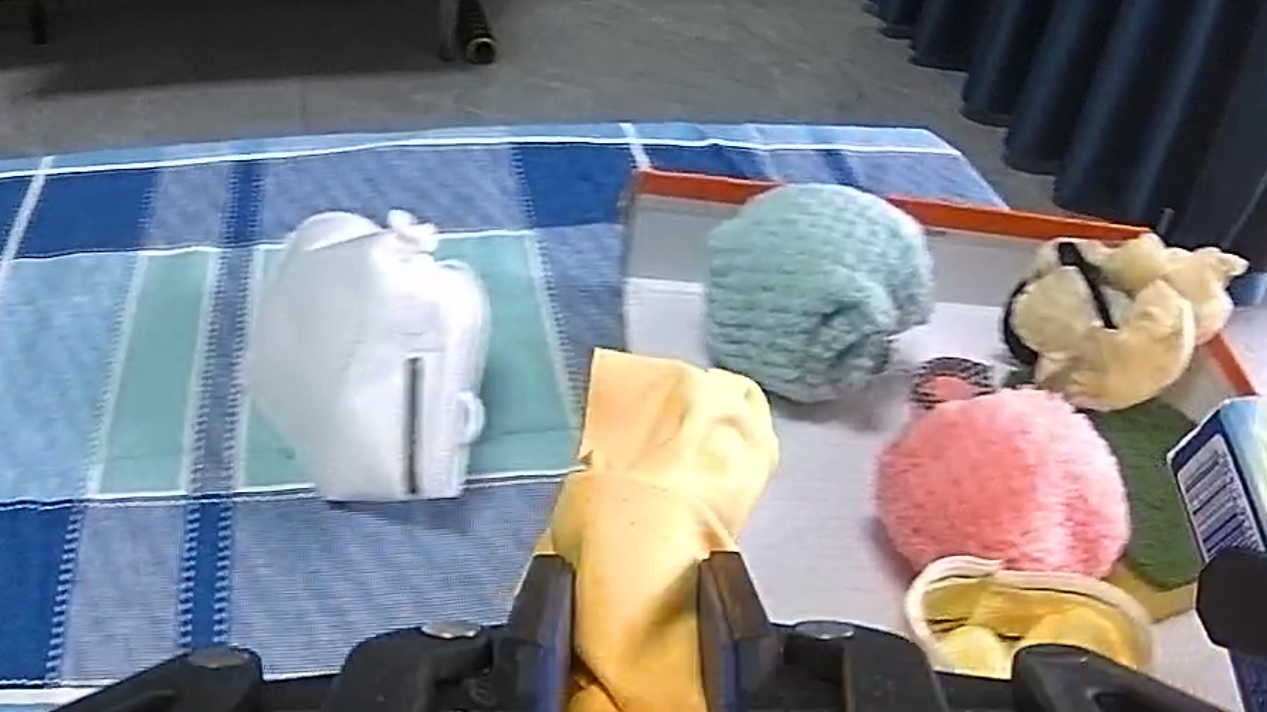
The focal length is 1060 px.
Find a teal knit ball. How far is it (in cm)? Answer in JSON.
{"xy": [822, 271], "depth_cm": 33.9}
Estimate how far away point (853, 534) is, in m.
0.334
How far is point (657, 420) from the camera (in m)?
0.172
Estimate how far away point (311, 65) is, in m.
1.341
